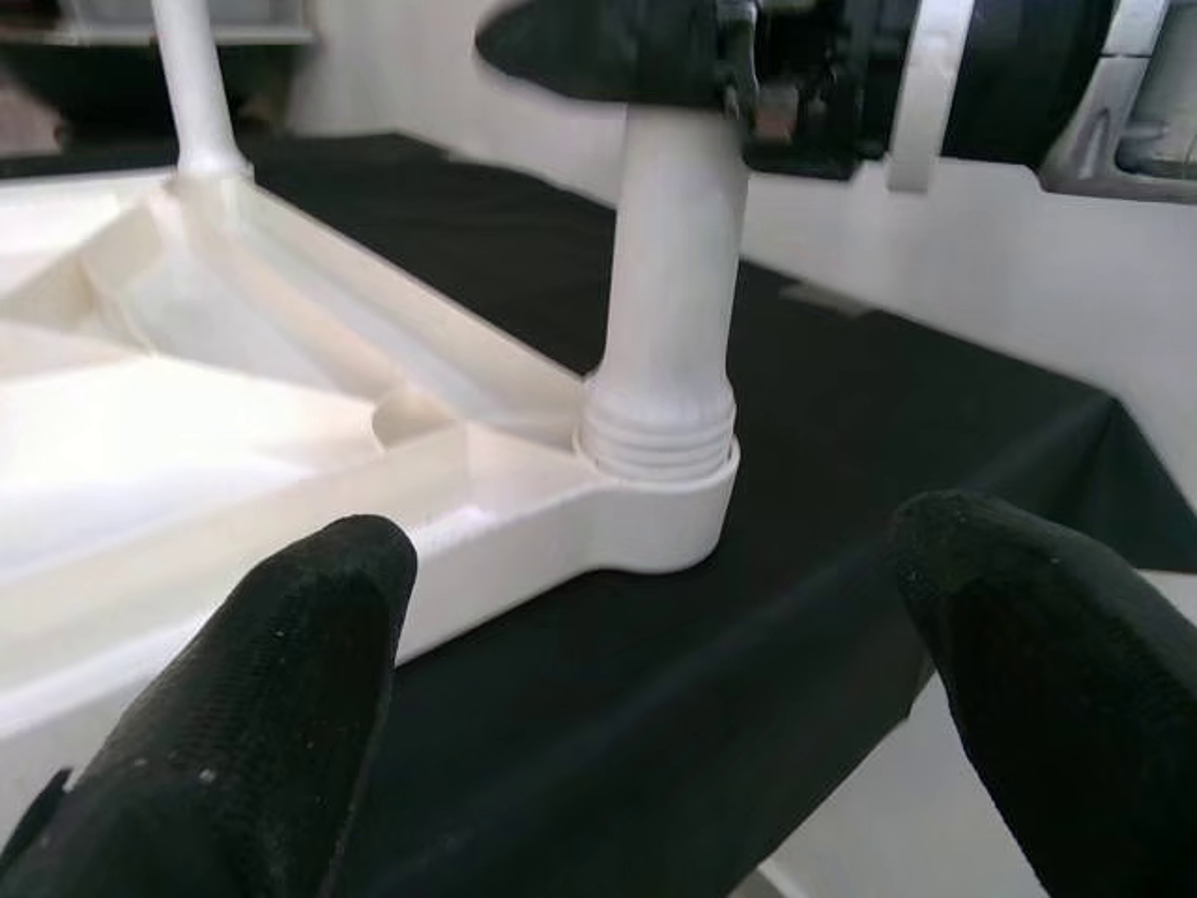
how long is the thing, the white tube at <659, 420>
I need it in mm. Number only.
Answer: 107
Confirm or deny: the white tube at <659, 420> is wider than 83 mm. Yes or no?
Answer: No.
